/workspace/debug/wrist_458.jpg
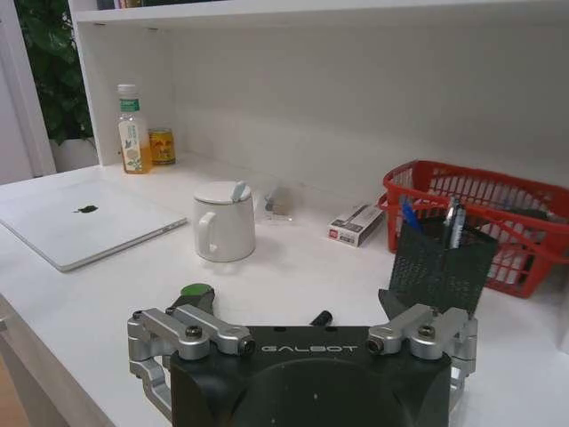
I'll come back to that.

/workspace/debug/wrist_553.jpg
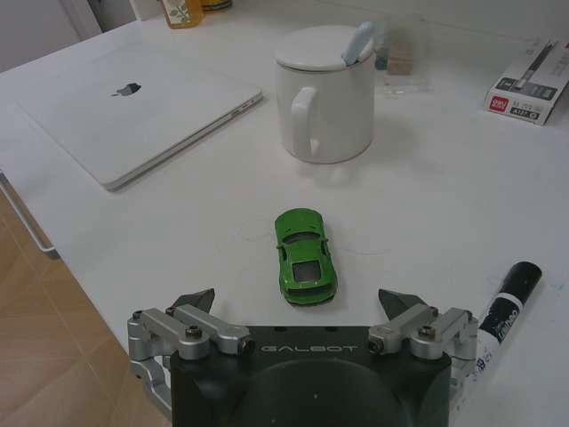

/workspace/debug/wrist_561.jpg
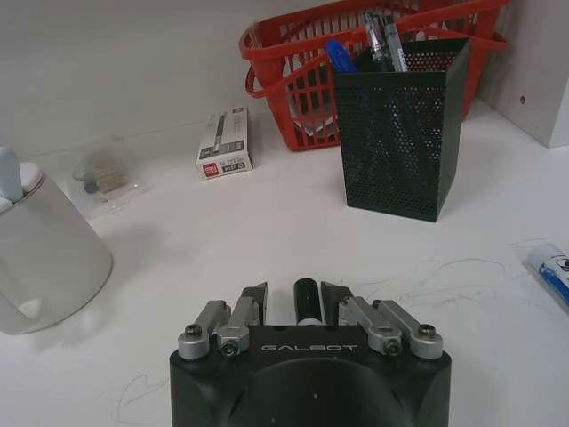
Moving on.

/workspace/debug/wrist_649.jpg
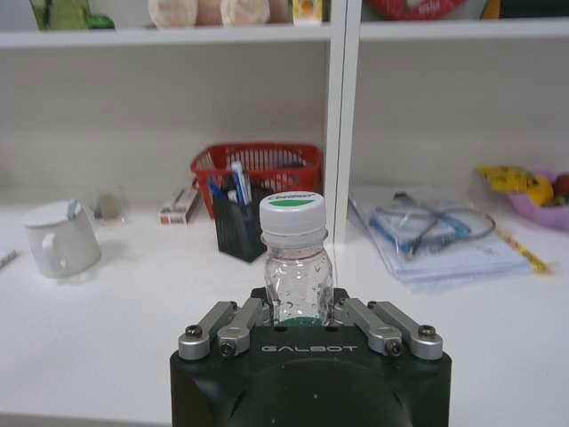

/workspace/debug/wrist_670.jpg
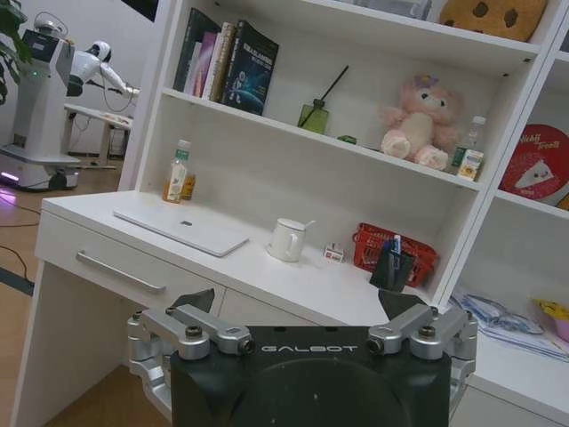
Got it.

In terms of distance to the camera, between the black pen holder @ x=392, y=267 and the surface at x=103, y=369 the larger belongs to the surface at x=103, y=369.
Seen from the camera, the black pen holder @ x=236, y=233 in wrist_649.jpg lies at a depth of 22 in.
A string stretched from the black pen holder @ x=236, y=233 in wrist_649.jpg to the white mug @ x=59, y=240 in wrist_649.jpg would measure 10 in.
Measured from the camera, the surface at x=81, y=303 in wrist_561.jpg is 10 in away.
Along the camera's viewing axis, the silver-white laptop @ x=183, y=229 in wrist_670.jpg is 34 in out.
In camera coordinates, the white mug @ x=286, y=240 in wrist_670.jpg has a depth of 35 in.
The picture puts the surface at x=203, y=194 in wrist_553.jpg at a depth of 13 in.
